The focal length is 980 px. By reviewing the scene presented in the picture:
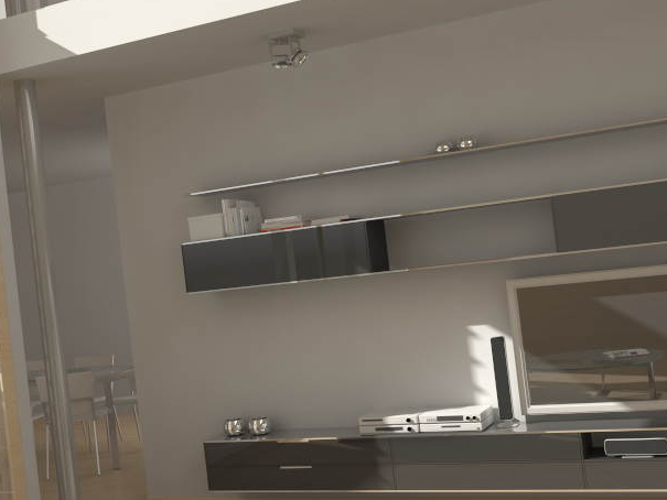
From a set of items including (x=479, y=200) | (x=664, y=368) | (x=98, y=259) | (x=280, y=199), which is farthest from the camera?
(x=98, y=259)

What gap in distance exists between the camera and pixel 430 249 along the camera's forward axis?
559 cm

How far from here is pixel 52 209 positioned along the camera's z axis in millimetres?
11286

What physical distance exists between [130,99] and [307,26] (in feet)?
5.45

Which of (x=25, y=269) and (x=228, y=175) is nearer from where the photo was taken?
(x=228, y=175)

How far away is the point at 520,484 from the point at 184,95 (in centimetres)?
309

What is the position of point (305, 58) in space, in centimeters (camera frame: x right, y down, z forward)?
(-15, -103, 526)

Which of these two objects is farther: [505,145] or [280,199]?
[280,199]

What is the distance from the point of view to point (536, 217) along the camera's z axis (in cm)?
535

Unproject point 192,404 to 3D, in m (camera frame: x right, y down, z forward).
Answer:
(-0.90, 0.99, 6.22)

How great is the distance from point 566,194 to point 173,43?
2.19 meters

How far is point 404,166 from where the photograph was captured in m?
5.63

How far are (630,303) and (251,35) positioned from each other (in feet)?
7.93

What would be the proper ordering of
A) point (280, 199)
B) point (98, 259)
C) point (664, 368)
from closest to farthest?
1. point (664, 368)
2. point (280, 199)
3. point (98, 259)

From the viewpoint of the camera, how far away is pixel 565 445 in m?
5.04

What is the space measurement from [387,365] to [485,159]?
1.31 metres

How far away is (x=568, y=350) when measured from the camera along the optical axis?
522cm

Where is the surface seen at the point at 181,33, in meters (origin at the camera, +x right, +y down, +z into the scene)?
(-0.78, -1.11, 4.98)

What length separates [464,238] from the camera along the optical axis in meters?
5.51

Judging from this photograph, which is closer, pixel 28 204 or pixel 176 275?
pixel 28 204

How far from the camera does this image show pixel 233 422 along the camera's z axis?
233 inches

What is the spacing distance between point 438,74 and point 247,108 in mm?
1217

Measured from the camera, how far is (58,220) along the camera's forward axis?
36.9ft
